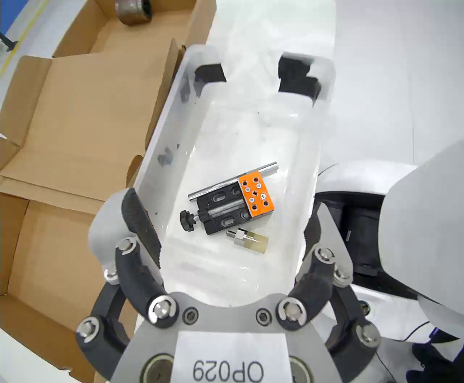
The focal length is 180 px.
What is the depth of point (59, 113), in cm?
31.0
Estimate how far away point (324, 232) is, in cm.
9.5
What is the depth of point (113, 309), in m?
0.074
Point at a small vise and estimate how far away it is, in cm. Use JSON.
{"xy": [232, 205], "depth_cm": 26.1}
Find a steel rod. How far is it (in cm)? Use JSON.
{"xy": [232, 181], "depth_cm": 27.8}
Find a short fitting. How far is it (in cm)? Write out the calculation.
Position in the image: (248, 239)
Opposite edges: (226, 232), (266, 246)
Size in pixels = sqrt((266 - 226)**2 + (246 - 232)**2) = 42 px
Real size ~ 6.5 cm
Depth = focal length * real size / size in pixels = 180 * 6.5 / 42 = 27.9 cm
